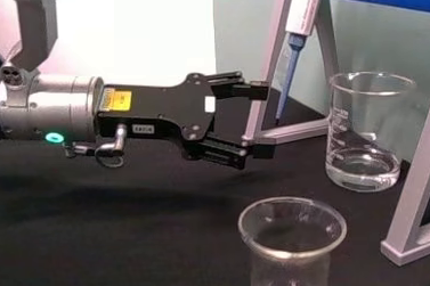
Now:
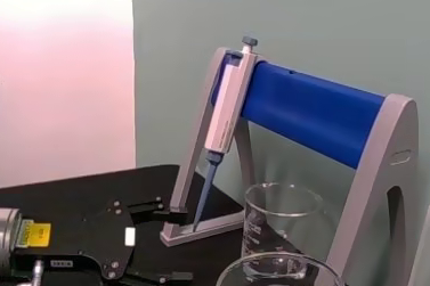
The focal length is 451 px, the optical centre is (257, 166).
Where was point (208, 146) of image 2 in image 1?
[289, 29]
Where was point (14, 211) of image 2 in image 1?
[95, 77]
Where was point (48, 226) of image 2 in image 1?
[129, 93]
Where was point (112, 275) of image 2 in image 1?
[192, 136]
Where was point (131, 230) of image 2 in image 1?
[211, 99]
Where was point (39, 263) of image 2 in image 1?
[121, 127]
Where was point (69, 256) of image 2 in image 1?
[150, 120]
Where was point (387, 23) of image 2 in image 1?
out of view
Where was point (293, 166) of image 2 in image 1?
[382, 60]
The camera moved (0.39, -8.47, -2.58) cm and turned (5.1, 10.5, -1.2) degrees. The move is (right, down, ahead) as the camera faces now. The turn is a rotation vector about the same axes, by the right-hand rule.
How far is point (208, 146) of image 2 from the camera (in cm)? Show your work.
Match in image 1: (289, 29)
Lens distortion: small
Corrected for the turn = (289, 29) rotated by (-5.1, -10.5, 1.2) degrees = (209, 71)
Disparity in y = 71 − 146 = -75 px
Pixels from centre = 71 − 166 = -95 px
Depth = (focal length × move down − pixels from centre × move ahead) ÷ disparity = (451 × (-8.47) − (-95) × (-2.58)) ÷ (-75) = (-3819.97 − 245.1) ÷ (-75) = -4065.07 ÷ (-75) = 54.2 cm
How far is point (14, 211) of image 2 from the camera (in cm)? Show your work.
Match in image 1: (95, 77)
Lens distortion: small
Corrected for the turn = (95, 77) rotated by (-5.1, -10.5, 1.2) degrees = (-1, 108)
Disparity in y = 108 − 211 = -103 px
Pixels from centre = 108 − 166 = -58 px
Depth = (focal length × move down − pixels from centre × move ahead) ÷ disparity = (451 × (-8.47) − (-58) × (-2.58)) ÷ (-103) = (-3819.97 − 149.64) ÷ (-103) = -3969.61 ÷ (-103) = 38.5 cm
